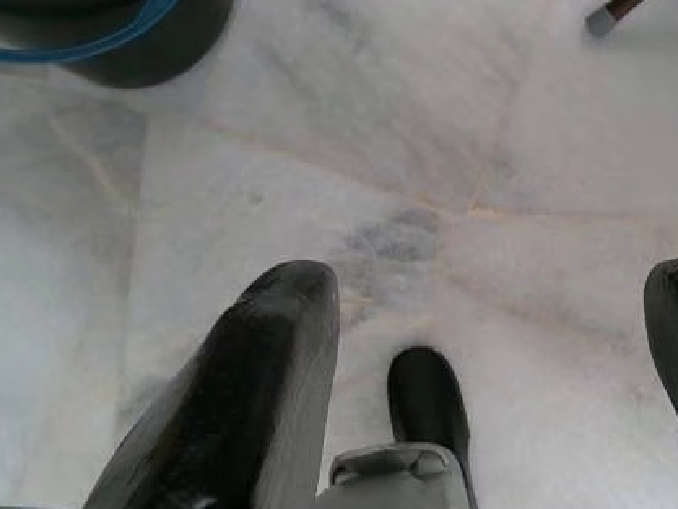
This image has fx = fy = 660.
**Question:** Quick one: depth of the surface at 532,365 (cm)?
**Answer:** The surface at 532,365 sits about 62.2 centimeters away.

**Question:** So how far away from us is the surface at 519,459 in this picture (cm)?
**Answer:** 61.8 centimeters, roughly.

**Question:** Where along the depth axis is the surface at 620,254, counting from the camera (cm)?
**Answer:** Somewhere near 62.0 centimeters.

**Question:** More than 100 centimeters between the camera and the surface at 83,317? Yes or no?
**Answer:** no

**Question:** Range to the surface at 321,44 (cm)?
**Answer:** It's about 68.0 centimeters away.

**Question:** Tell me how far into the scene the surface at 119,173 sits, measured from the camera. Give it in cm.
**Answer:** It's roughly 70.2 centimeters from the lens.

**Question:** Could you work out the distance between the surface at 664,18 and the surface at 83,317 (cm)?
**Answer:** Around 65.7 centimeters.

